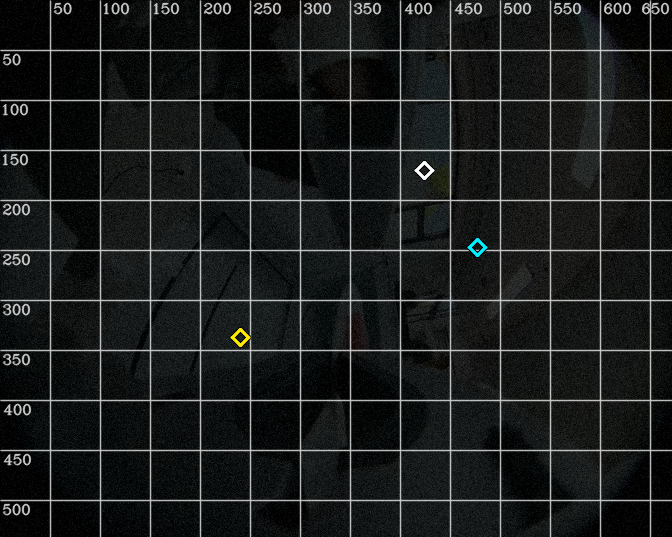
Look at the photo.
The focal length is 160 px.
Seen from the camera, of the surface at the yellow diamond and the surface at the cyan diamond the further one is the surface at the cyan diamond.
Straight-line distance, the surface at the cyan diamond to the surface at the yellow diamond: 11.6 feet.
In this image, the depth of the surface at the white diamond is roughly 6.8 feet.
